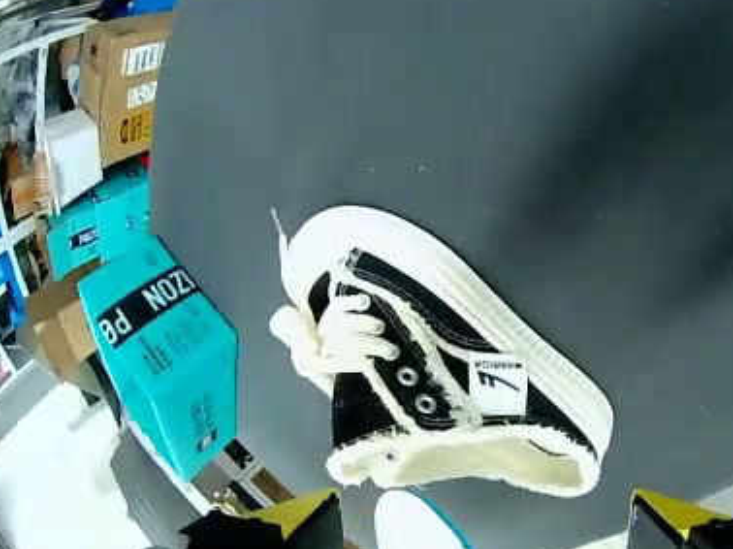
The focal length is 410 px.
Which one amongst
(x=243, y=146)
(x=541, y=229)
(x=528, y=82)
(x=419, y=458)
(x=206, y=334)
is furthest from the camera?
(x=206, y=334)

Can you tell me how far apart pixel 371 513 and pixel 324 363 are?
1.333ft

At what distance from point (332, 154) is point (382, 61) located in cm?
7.8

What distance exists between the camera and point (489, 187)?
22.1cm

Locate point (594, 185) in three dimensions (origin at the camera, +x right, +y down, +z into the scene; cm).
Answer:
(11.2, -5.0, 18.1)

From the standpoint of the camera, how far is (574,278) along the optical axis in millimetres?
206

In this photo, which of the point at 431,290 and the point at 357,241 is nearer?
the point at 431,290

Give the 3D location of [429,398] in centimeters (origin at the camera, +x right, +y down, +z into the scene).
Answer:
(3.1, 6.2, 19.7)

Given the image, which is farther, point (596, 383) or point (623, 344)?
point (596, 383)

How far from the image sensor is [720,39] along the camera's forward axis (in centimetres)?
11.1

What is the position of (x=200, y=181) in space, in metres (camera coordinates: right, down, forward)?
(-0.191, -0.107, 0.427)

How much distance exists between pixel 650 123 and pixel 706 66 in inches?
1.70

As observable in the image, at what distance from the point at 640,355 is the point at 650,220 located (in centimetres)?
8.4

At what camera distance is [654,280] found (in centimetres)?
17.5

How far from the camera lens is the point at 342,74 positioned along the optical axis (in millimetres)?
257

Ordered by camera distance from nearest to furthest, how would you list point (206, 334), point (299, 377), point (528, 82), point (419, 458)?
point (528, 82), point (419, 458), point (299, 377), point (206, 334)

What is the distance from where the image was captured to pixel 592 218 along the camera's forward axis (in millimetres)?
188

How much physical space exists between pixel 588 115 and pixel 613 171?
32mm

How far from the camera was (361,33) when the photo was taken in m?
0.236

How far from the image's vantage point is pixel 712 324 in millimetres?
158

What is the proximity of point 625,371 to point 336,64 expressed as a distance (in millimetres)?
276

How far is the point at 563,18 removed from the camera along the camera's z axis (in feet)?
0.522

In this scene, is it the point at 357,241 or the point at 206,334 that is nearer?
the point at 357,241
